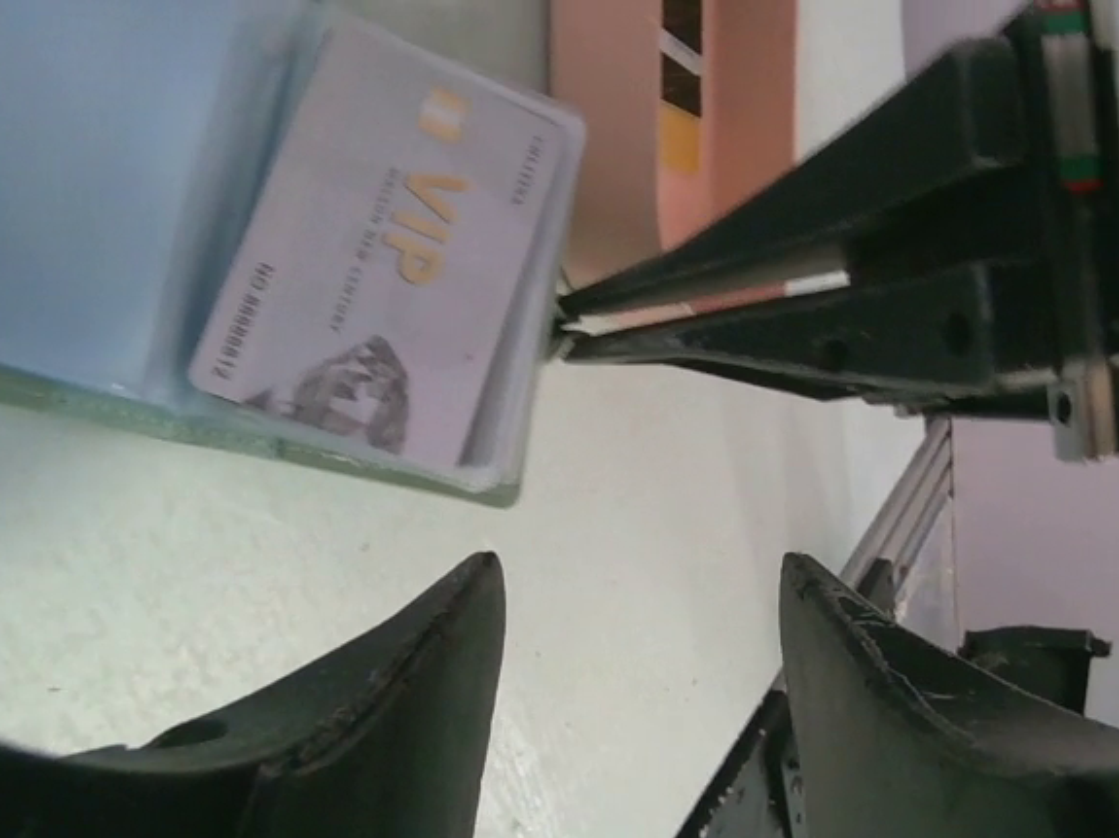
> To get the card holder located at 51,131 more centred, should the arm rotate the camera a bit left?
yes
> Say someone nudges the silvery credit card located at 378,271 straight toward the middle of the picture. Would it slide right or left?
right
